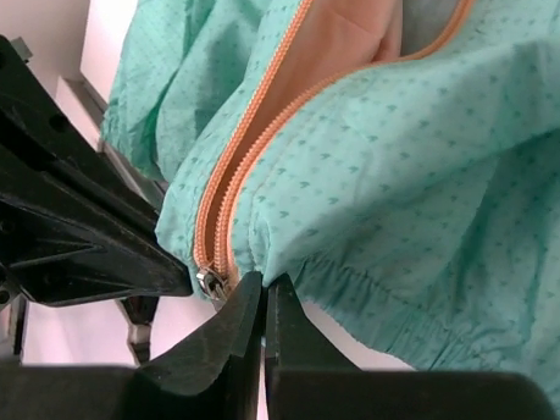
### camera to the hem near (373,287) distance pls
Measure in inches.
Estimated at 6.1 in.

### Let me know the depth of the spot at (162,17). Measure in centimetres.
It's 35.1 cm away.

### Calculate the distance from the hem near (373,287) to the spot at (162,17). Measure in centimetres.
approx 28.1 cm

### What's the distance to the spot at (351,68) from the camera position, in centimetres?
I'd say 17.0 cm.

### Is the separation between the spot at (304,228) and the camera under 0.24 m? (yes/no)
yes

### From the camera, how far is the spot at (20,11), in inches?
I'd estimate 22.6 in.

